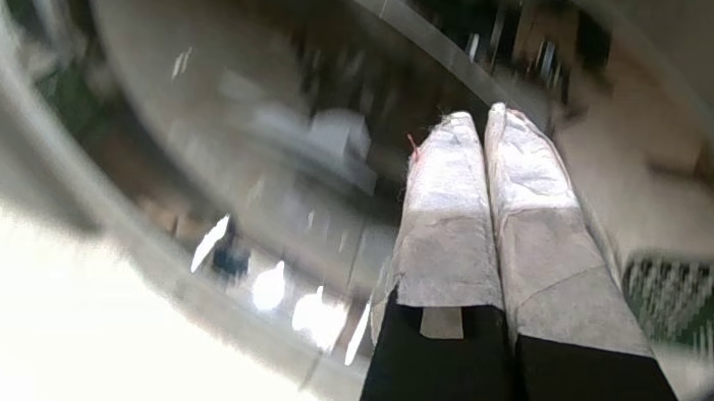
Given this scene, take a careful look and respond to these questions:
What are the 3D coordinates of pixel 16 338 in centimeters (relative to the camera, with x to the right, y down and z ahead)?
(-46.7, 18.8, 97.9)

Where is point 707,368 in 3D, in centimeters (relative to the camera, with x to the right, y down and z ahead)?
(17.9, 8.6, 32.6)

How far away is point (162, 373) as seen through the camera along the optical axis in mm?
955

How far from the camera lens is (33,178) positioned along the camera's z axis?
2.843 feet

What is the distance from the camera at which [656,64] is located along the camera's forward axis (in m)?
0.178

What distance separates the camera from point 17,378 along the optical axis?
953 mm

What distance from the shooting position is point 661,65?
0.581 ft

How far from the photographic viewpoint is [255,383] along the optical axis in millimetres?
948

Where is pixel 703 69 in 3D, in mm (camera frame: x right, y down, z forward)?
(95, -36, 171)

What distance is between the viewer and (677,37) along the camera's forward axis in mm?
166

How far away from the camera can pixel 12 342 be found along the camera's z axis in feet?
3.208

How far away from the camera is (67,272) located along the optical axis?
1024 mm
